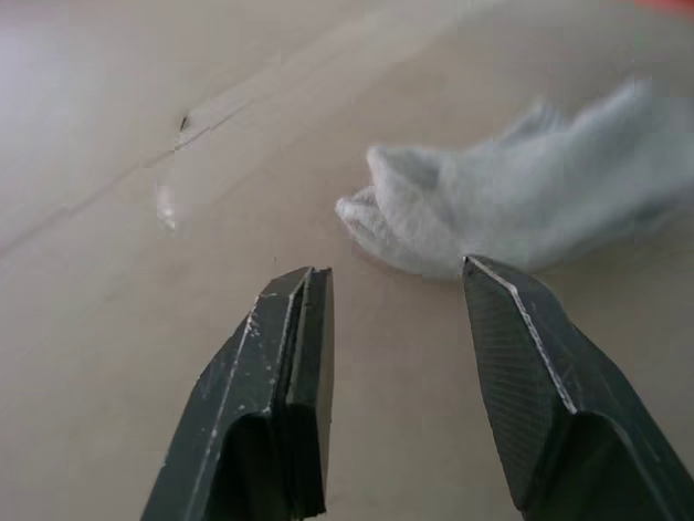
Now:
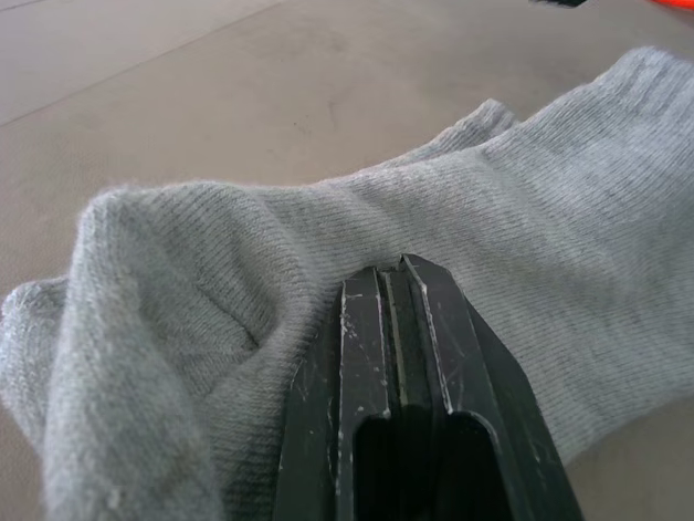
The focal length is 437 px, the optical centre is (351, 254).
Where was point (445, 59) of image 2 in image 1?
[499, 93]
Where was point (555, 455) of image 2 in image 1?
on the gripper
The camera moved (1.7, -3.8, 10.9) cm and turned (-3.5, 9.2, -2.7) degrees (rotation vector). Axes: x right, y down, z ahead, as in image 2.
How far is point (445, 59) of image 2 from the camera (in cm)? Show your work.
Same point in image 1: (499, 93)
Lens distortion: small
Without the rotation = (499, 93) rotated by (3.5, -9.2, 2.7) degrees = (435, 75)
Disparity in y = 75 - 59 = 16 px
Pixels from centre = 75 - 254 = -179 px
Depth = (focal length * move down - pixels from centre * move ahead) / disparity = (437 * (-3.8) - (-179) * 10.9) / 16 = (-1660.6 - (-1951.1)) / 16 = 290.5 / 16 = 18.2 cm
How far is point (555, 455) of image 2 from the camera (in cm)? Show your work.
Same point in image 1: it moves with the camera, so can't triangulate
Estimated depth: about 5.2 cm
